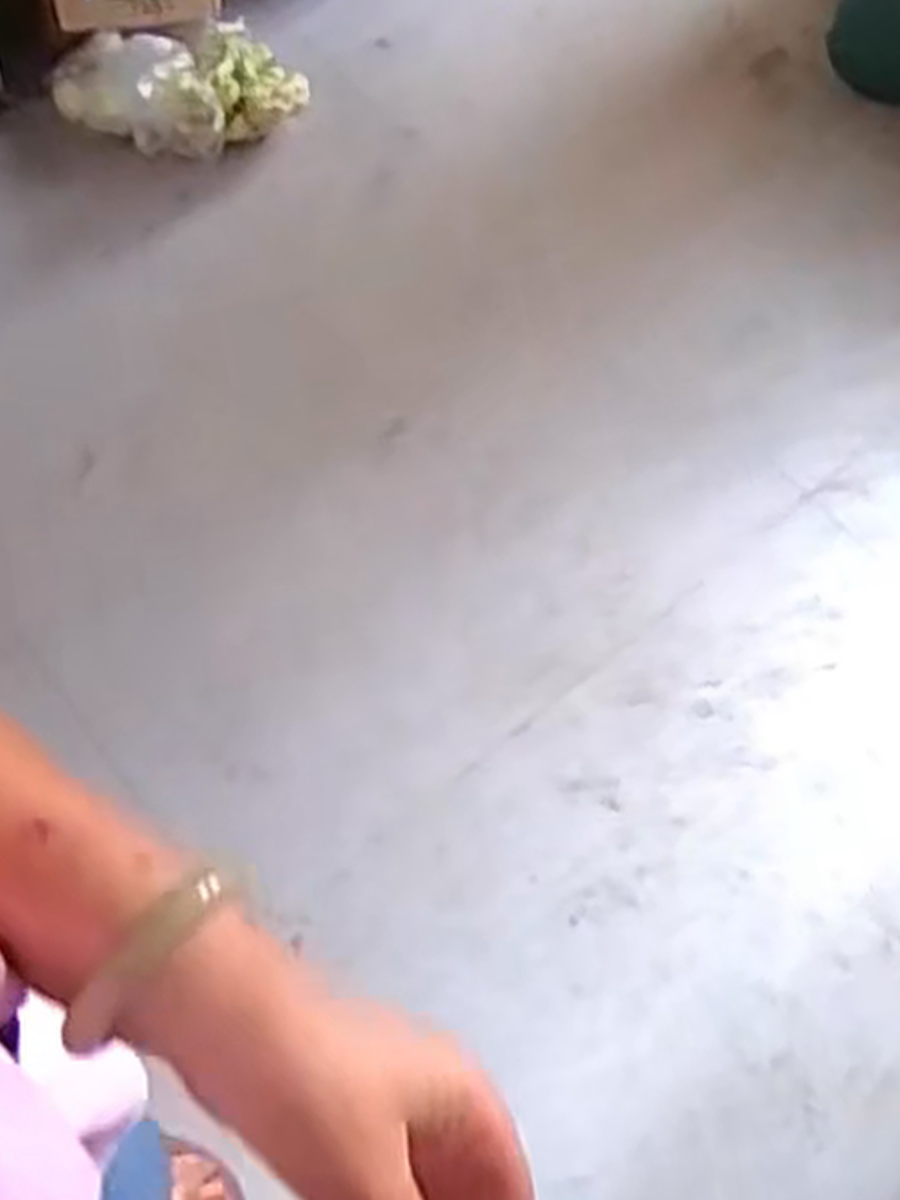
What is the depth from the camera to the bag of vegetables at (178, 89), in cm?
186.3
